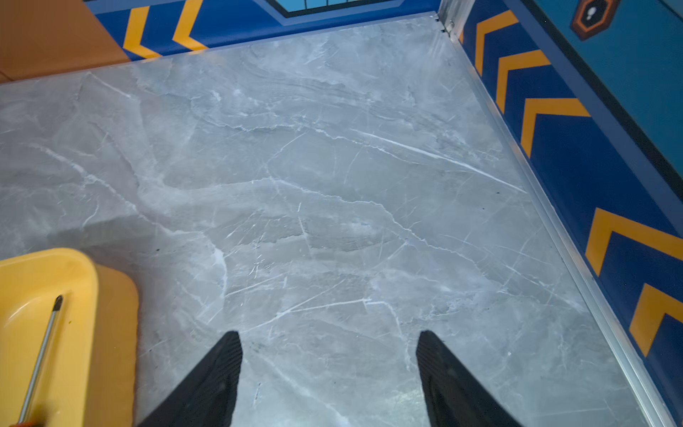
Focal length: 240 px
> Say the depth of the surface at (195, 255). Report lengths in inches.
Its depth is about 10.8in.
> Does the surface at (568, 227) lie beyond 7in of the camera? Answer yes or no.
Yes.
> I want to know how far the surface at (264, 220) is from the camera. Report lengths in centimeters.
28.8cm or so.
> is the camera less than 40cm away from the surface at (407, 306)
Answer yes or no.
Yes.
